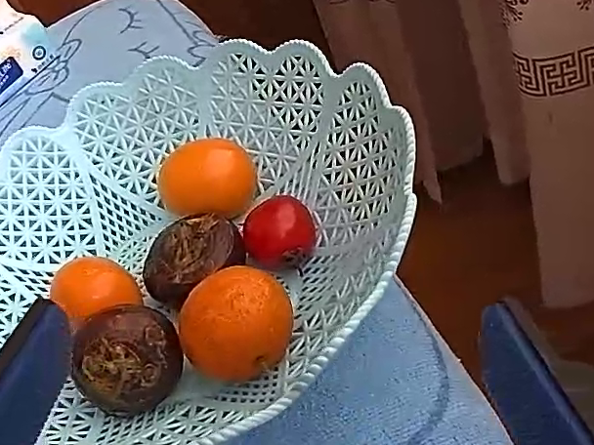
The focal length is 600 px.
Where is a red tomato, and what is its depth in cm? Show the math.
Position in the image: (278, 228)
Edge pixels: (245, 244), (314, 221)
Span in the image = sqrt((314 - 245)^2 + (244 - 221)^2) = 73 px
Actual span ≈ 2.8 cm
Distance from the camera = focal length * actual span / span in the image = 600 * 2.8 / 73 = 23.0 cm
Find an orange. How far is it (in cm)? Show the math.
Position in the image: (235, 320)
Edge pixels: (235, 265), (235, 381)
Span in the image = 381 - 265 = 116 px
Actual span ≈ 3.8 cm
Distance from the camera = focal length * actual span / span in the image = 600 * 3.8 / 116 = 19.7 cm
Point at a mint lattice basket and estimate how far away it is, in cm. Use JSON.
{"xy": [62, 192], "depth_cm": 28.9}
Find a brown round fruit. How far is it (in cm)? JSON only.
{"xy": [127, 360], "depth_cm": 18.6}
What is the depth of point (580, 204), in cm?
69.5
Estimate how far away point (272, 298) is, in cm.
18.6
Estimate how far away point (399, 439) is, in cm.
16.1
